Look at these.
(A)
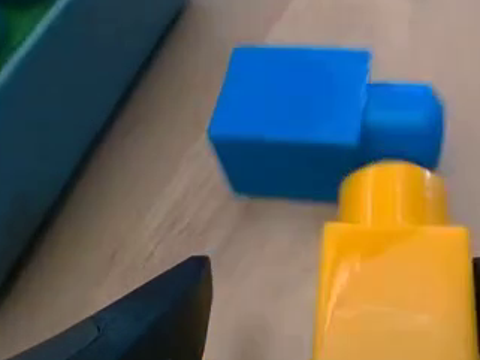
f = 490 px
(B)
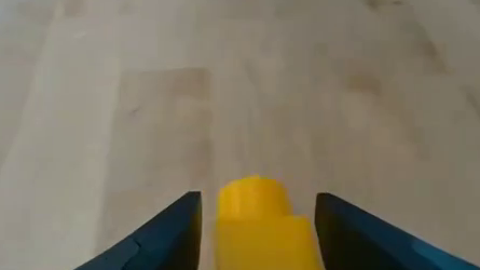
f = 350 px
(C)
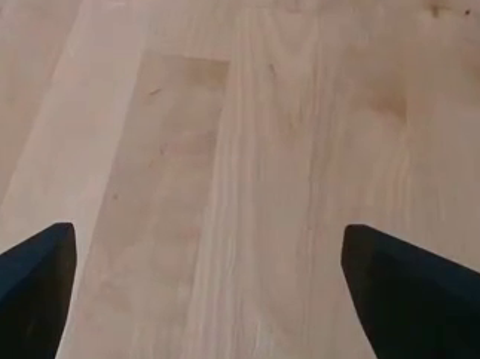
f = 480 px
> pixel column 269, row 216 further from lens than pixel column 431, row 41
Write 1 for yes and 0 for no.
0
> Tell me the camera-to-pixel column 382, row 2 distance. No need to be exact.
30cm
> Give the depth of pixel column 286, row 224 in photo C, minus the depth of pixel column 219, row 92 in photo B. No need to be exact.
4cm
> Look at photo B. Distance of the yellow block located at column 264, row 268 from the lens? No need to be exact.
10cm
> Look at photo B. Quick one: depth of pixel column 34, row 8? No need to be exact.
22cm
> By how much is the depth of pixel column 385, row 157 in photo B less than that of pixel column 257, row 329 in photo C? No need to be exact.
3cm
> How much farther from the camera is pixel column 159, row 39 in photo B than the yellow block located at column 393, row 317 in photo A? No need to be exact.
12cm
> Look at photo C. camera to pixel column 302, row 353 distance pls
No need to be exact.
19cm
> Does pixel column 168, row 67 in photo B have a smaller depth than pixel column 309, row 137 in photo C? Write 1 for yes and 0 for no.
1
